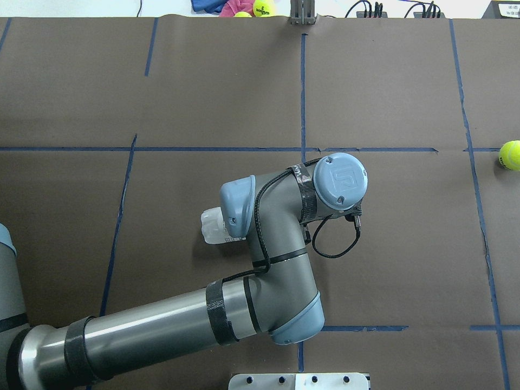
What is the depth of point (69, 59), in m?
0.98
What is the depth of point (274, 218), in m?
0.48
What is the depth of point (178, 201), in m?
0.85
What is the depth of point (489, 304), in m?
0.78
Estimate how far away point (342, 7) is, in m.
1.19
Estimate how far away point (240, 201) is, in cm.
47.1
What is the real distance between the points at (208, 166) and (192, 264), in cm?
23.1
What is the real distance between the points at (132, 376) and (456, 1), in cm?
134.0
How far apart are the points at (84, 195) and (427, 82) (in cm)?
86.8
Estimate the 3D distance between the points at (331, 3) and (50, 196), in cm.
95.6
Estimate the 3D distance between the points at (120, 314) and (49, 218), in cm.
49.8
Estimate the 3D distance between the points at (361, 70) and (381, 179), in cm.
30.6
